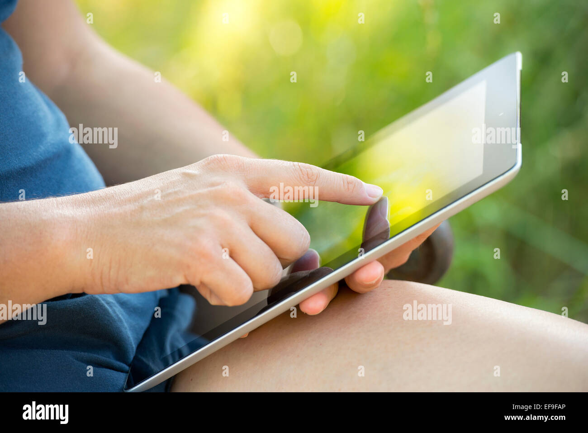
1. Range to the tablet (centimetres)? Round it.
32
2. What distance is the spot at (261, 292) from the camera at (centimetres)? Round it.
31
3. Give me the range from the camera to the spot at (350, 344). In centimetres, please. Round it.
31
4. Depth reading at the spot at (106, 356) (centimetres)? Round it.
32
